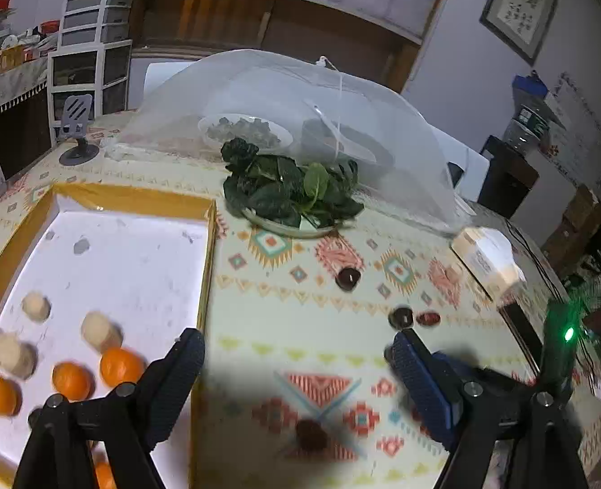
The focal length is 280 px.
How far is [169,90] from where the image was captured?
0.394 metres

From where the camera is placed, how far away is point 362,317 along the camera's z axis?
29.9cm

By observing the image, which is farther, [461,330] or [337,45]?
[337,45]

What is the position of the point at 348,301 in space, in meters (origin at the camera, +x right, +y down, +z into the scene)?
(0.055, 0.065, 0.310)

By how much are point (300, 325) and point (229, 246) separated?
4.89 inches

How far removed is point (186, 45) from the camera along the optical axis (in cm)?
112.9

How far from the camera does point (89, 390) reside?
14.3cm

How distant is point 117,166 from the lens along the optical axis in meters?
0.368

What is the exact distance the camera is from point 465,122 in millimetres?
1318

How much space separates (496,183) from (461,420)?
5.546 feet

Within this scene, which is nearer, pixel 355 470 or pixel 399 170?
pixel 355 470

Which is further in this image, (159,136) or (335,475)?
(159,136)

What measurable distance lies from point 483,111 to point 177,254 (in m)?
1.768

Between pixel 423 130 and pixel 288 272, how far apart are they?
1.280 ft

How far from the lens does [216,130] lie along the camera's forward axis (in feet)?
1.556

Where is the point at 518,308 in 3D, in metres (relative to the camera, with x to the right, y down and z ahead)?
(0.410, 0.116, 0.391)

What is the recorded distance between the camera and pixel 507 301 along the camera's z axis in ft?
1.374

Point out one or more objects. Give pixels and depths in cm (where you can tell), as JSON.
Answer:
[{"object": "tablecloth", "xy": [284, 311], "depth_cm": 27.5}, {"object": "yellow-rimmed tray", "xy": [208, 275]}]
